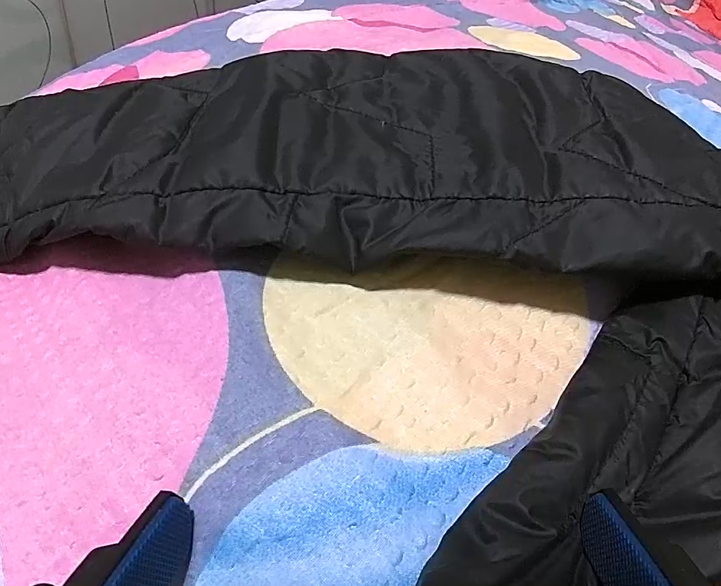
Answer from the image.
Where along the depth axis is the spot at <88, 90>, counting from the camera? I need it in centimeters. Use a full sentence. Along the camera's viewing axis, the spot at <88, 90> is 20.9 cm out.
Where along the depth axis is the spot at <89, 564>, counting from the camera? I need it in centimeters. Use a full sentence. Along the camera's viewing axis, the spot at <89, 564> is 6.9 cm out.
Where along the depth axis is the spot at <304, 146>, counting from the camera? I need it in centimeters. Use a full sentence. Along the camera's viewing axis, the spot at <304, 146> is 16.3 cm out.
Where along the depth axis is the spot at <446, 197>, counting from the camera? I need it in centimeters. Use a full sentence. Along the camera's viewing axis, the spot at <446, 197> is 14.7 cm out.
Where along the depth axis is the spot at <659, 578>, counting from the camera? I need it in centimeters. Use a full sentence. Along the camera's viewing axis, the spot at <659, 578> is 6.0 cm out.
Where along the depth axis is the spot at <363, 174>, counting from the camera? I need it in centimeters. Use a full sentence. Along the camera's viewing axis, the spot at <363, 174> is 15.4 cm out.
